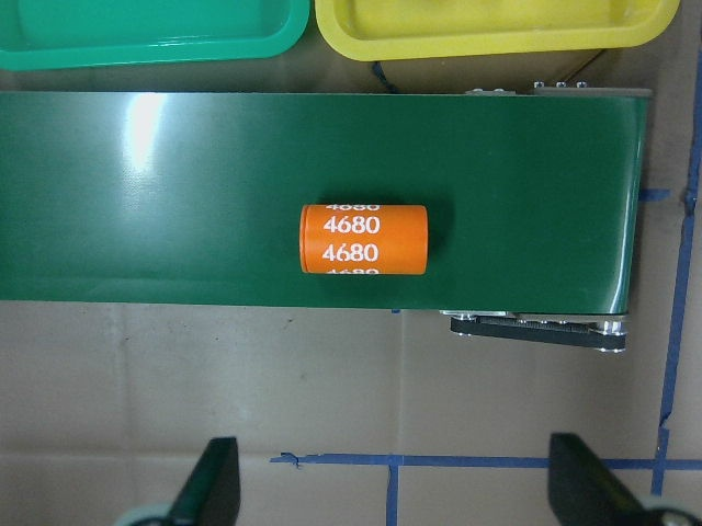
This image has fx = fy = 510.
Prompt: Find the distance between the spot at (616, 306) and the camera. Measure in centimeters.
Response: Depth: 35.9 cm.

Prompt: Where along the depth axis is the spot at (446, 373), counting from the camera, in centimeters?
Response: About 44.5 cm from the camera.

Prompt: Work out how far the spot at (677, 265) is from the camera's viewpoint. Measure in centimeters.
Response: About 42.4 cm.

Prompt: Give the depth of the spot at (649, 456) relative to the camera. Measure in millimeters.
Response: Its depth is about 454 mm.

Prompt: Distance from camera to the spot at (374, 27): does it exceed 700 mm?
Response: No.

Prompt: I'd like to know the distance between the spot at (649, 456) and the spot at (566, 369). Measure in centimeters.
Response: My estimate is 11.5 cm.

